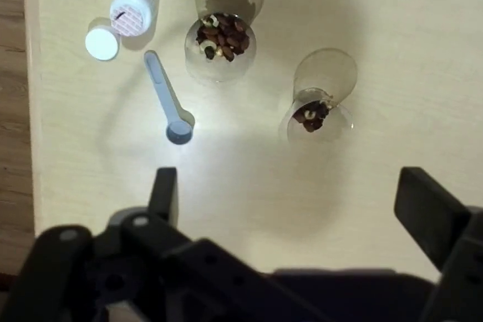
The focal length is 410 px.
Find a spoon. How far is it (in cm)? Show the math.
Position in the image: (162, 88)
Edge pixels: (155, 53), (183, 144)
Size in pixels = sqrt((183 - 155)**2 + (144 - 53)**2) = 95 px
Actual size ~ 14.2 cm
Depth = focal length * actual size / size in pixels = 410 * 14.2 / 95 = 61.3 cm
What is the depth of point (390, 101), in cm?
60.0
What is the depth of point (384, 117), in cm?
61.5
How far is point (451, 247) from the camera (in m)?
0.127
